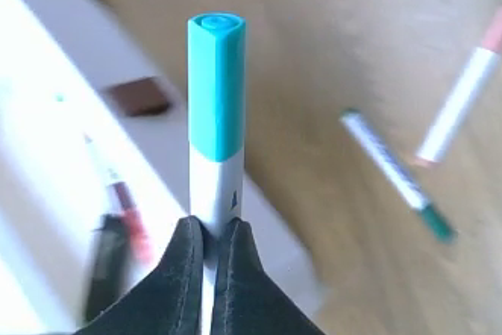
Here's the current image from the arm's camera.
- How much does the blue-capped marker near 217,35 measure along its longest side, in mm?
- It's 49 millimetres long.
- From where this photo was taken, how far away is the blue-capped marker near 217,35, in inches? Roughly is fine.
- I'd estimate 4 inches.
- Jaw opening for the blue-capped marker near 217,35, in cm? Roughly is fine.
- 1 centimetre, roughly.
